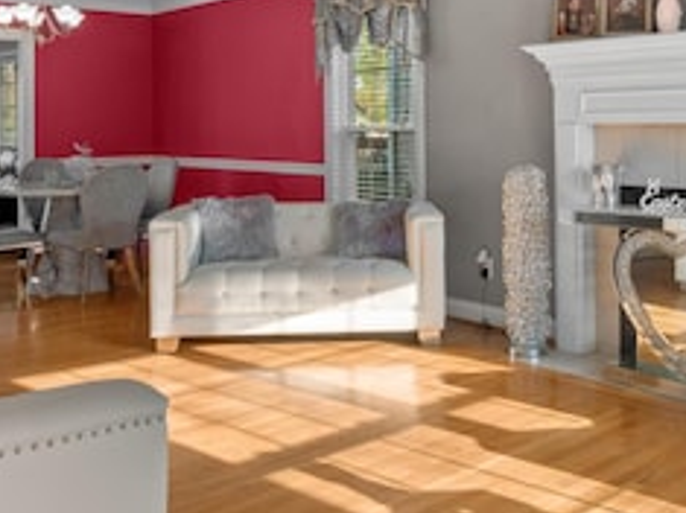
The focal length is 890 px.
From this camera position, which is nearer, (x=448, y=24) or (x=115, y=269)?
(x=448, y=24)

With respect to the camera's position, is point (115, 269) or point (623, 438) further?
point (115, 269)

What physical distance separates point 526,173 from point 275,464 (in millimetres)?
2017

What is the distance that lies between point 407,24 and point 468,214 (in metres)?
1.28

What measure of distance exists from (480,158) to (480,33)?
2.47 feet

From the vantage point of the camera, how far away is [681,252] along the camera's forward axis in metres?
3.82

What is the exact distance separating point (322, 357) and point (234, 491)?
5.59 ft

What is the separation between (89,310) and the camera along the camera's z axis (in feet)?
20.4

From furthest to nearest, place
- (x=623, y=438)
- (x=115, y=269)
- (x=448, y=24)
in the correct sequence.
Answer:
(x=115, y=269)
(x=448, y=24)
(x=623, y=438)

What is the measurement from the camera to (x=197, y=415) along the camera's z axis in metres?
3.97

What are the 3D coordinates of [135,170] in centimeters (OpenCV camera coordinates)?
(-136, -61, 619)

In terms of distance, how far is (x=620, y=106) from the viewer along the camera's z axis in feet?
13.9

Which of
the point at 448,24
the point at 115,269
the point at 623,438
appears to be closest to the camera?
the point at 623,438

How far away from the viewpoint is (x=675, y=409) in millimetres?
3762

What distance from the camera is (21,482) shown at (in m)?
1.61

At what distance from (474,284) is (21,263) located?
3.14m

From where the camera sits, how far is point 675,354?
12.8 feet

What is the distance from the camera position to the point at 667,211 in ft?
13.4

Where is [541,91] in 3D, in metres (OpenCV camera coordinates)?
(1.12, -0.93, 4.83)

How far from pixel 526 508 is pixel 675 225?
1568 mm

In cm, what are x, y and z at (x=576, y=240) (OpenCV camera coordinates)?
(125, -9, 462)

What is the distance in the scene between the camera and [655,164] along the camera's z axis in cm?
433
